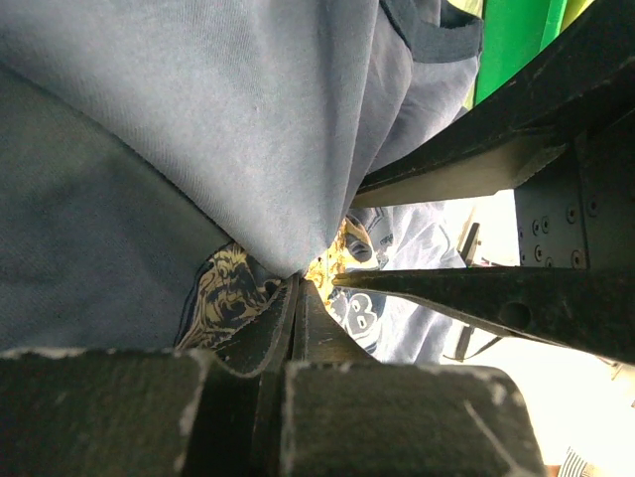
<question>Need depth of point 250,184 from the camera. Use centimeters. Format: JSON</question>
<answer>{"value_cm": 9.9}</answer>
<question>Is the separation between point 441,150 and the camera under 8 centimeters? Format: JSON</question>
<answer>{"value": false}</answer>
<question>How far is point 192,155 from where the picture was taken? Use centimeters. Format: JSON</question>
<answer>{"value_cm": 8.0}</answer>
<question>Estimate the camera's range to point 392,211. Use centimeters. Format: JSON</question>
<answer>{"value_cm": 20.1}</answer>
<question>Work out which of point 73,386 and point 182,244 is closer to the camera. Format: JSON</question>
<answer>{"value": "point 73,386"}</answer>
